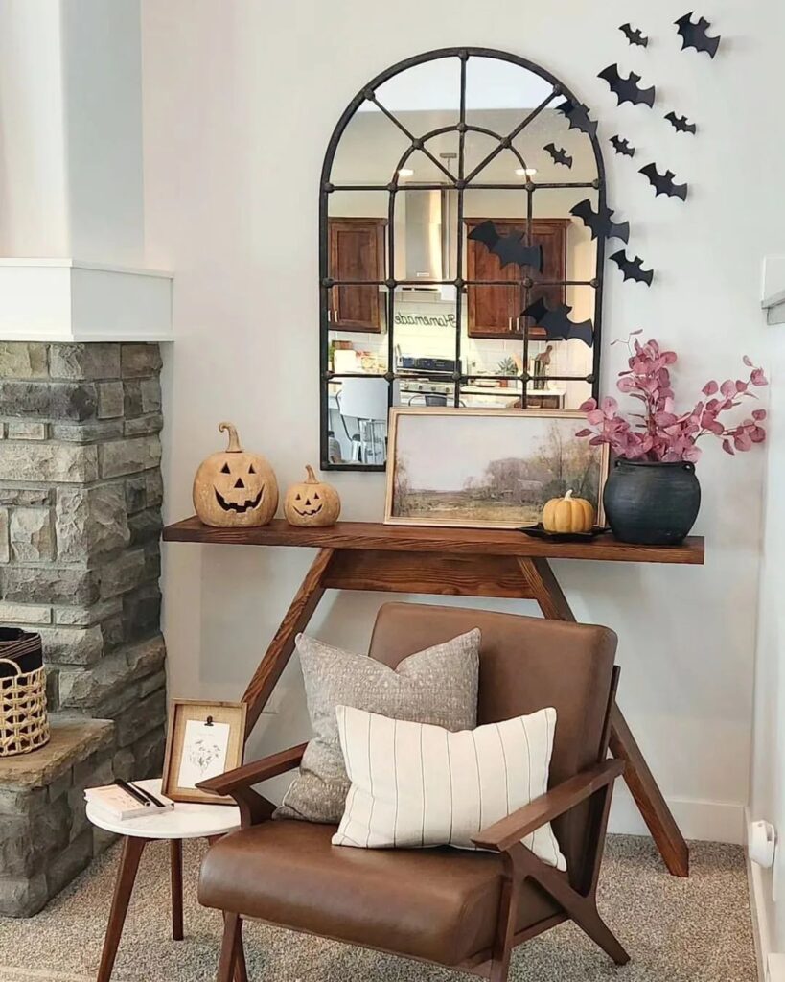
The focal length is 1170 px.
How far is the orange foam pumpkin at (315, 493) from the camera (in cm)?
325.2
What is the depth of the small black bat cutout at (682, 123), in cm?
311.1
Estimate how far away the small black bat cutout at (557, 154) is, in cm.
319.9
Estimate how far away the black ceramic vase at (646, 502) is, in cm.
299.2
